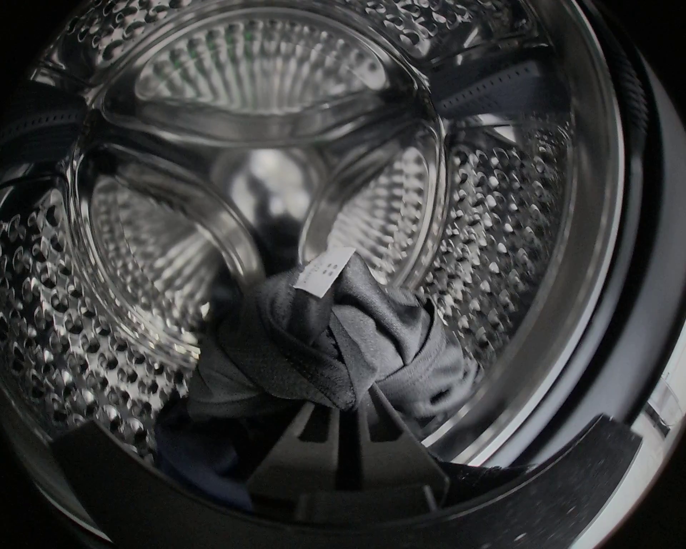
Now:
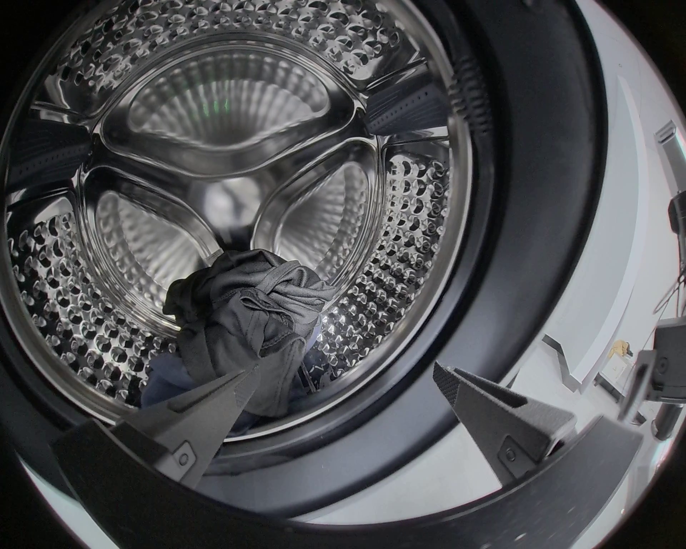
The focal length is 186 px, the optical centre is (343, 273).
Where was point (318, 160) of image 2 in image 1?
[376, 141]
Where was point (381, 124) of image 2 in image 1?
[454, 105]
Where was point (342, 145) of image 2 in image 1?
[402, 126]
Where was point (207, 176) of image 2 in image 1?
[237, 154]
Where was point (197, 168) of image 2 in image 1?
[224, 143]
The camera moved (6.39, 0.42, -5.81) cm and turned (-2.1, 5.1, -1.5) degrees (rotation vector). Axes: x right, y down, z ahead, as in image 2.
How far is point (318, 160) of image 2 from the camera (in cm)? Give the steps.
Match in image 1: (376, 141)
Lens distortion: too large to triangulate
Depth ≈ 24.7 cm
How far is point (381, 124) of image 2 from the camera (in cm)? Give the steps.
Match in image 1: (454, 105)
Lens distortion: too large to triangulate
Depth ≈ 20.9 cm
